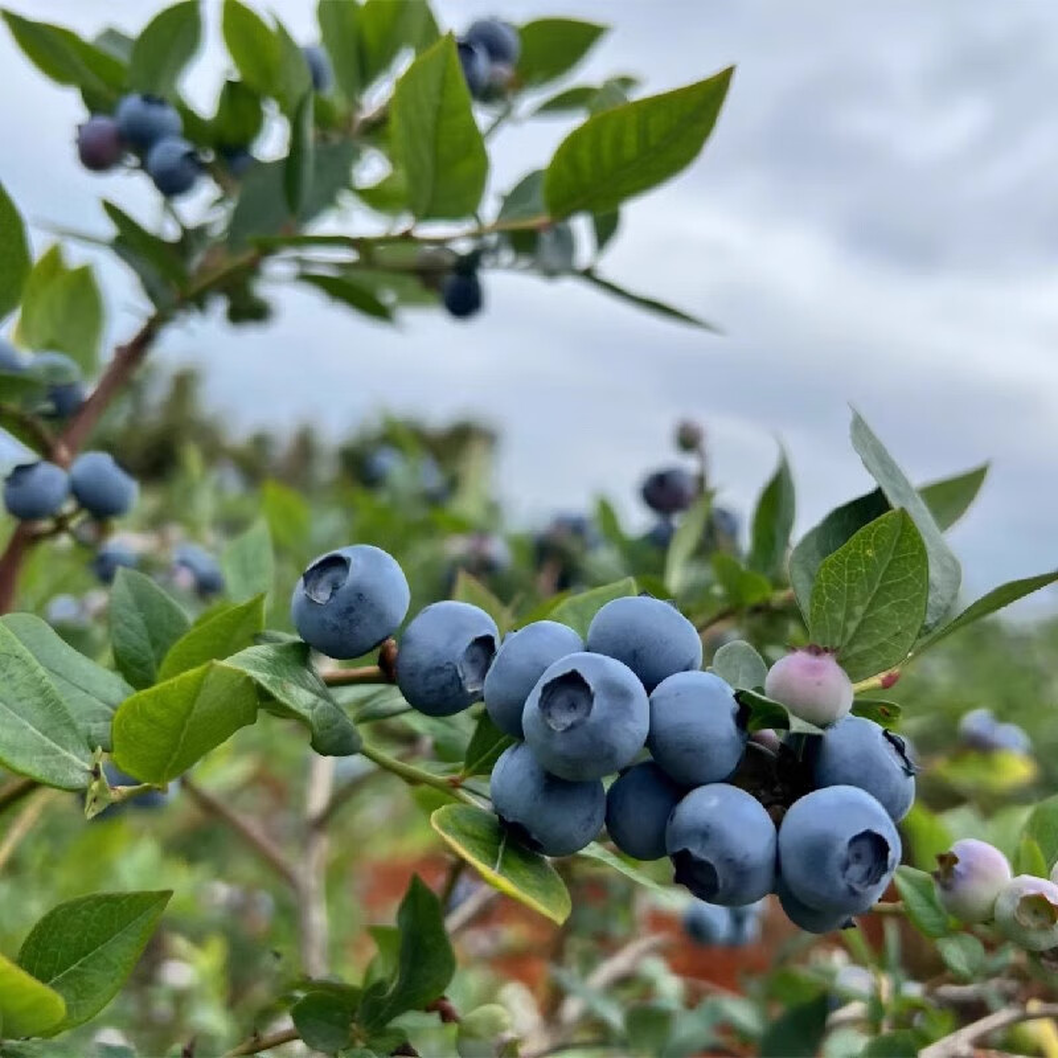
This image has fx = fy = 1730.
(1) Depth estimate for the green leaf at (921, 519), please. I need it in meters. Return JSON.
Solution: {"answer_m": 0.248}
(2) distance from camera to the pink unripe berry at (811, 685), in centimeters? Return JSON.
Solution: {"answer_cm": 22.6}
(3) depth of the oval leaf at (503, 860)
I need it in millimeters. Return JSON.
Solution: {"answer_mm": 229}
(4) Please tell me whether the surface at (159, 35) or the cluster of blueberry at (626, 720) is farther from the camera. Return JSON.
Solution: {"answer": "surface at (159, 35)"}
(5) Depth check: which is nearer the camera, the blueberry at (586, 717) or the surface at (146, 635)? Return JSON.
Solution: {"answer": "blueberry at (586, 717)"}
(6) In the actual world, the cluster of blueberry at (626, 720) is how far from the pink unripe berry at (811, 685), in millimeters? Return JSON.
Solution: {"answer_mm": 25}
